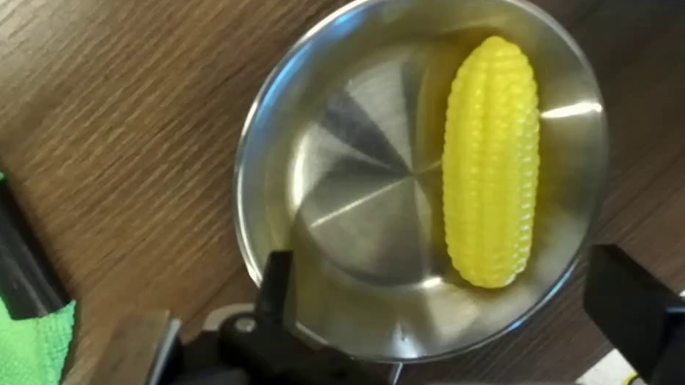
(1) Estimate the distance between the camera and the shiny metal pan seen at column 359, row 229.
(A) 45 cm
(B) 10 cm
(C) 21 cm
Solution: (C)
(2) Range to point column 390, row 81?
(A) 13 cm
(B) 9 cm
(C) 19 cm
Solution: (C)
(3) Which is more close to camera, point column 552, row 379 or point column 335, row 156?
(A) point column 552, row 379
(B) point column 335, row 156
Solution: (B)
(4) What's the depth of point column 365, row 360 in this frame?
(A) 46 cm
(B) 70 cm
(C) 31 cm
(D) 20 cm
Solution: (D)
